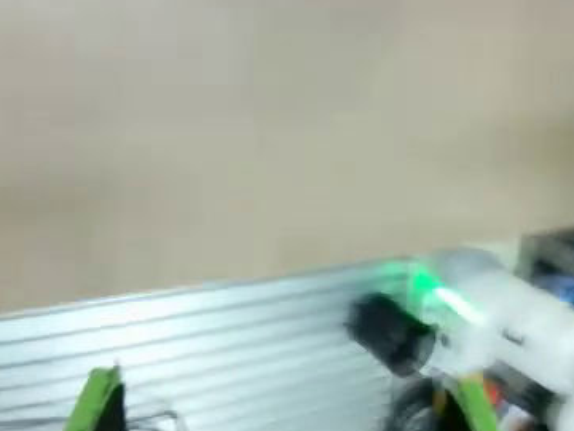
Operator: Give me the depth of pixel [177, 93]. Give it in millimeters.
Robot: ~424 mm
Operator: Does pixel [421, 193] fall at a range of less than 440 mm from the camera?
Robot: no
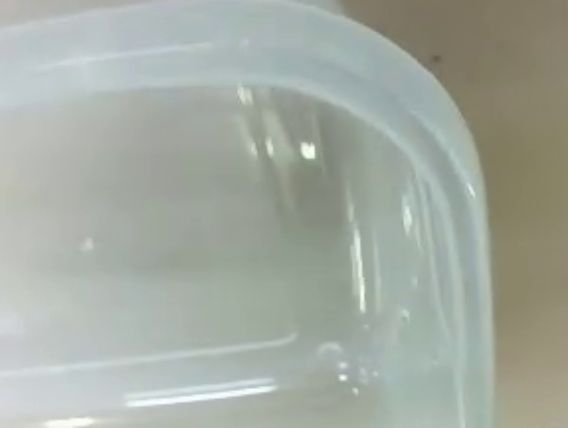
Operator: Give me the depth of pixel [260, 104]. Give it in millimeters.
Robot: ~200 mm
Operator: Does pixel [333, 258] fall at a range of less than 150 mm from the camera?
Robot: no
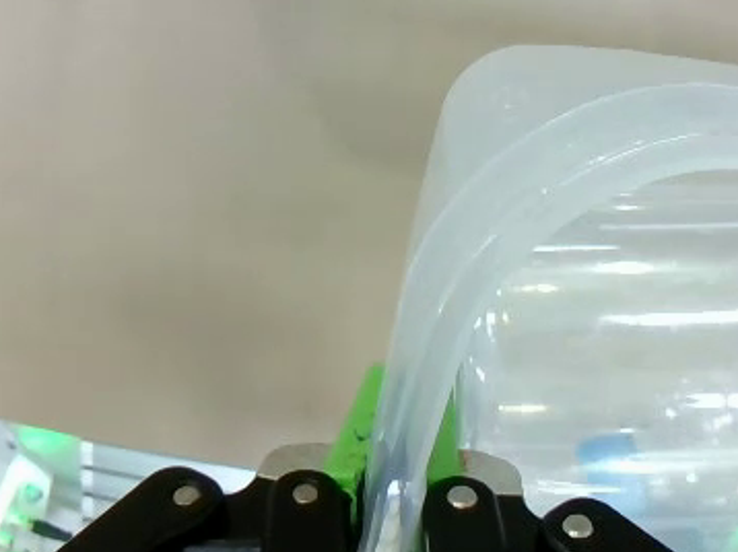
Operator: Give me the depth of pixel [281, 9]. Give it in millimeters.
Robot: ~313 mm
Operator: Does pixel [1, 314] fall at a range of less than 200 mm from the camera?
Robot: no
